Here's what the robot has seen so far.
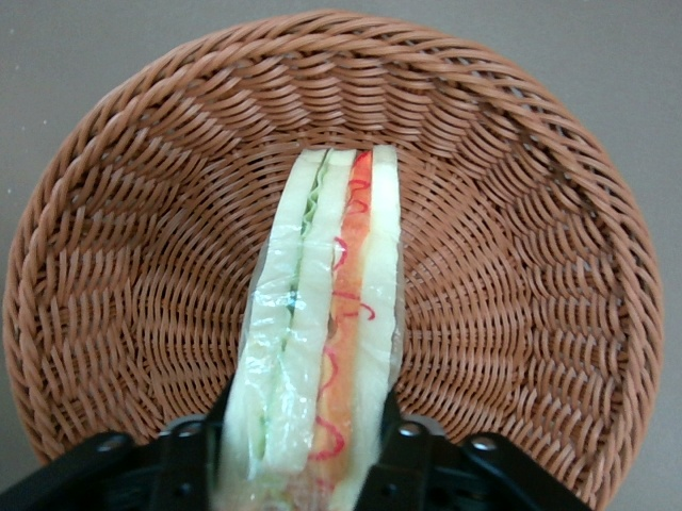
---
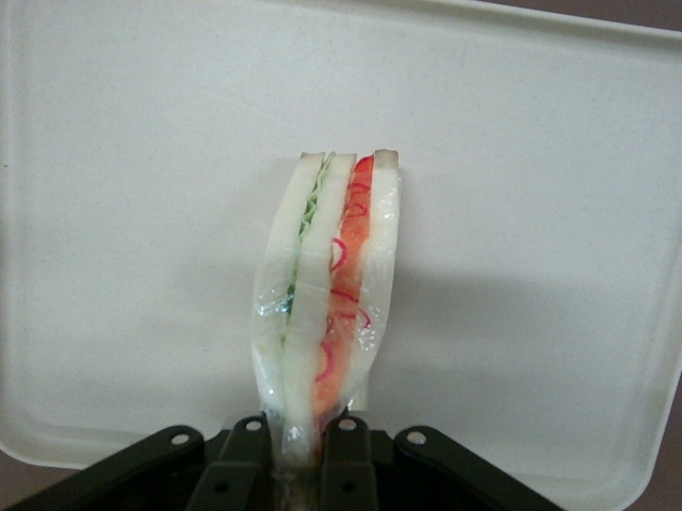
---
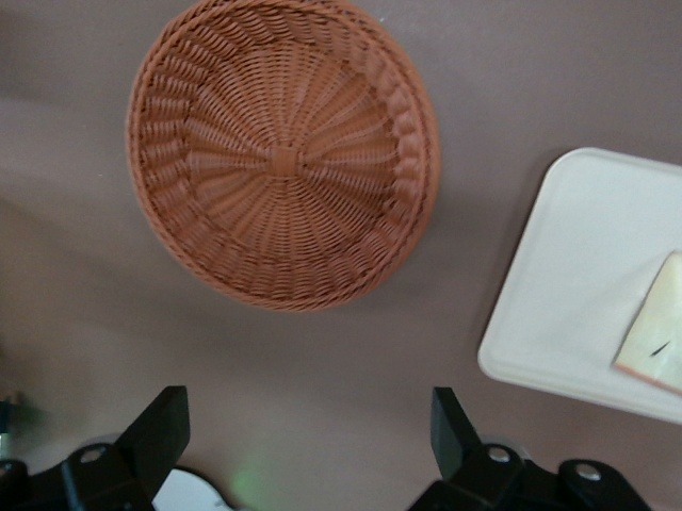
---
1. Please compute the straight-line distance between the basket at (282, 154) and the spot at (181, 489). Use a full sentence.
The vector from the basket at (282, 154) to the spot at (181, 489) has a length of 48.7 cm.
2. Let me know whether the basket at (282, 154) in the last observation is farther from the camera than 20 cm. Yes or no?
yes
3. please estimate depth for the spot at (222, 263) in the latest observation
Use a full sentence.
The distance from the camera to the spot at (222, 263) in the latest observation is 44.2 cm.
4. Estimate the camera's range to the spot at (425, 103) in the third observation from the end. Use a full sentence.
Looking through the camera, the spot at (425, 103) in the third observation from the end is about 18.0 cm away.
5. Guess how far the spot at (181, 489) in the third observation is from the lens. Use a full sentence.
The distance between the lens and the spot at (181, 489) in the third observation is 57.8 cm.
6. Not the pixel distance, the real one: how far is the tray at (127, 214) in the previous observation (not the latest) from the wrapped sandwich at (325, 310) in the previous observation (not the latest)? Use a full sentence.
Going straight from the tray at (127, 214) in the previous observation (not the latest) to the wrapped sandwich at (325, 310) in the previous observation (not the latest) covers 14.6 cm.
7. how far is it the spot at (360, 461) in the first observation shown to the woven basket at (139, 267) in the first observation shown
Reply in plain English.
Straight-line distance, the spot at (360, 461) in the first observation shown to the woven basket at (139, 267) in the first observation shown: 16.4 cm.
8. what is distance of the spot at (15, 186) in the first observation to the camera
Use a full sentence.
Seen from the camera, the spot at (15, 186) in the first observation lies at a depth of 22.7 cm.
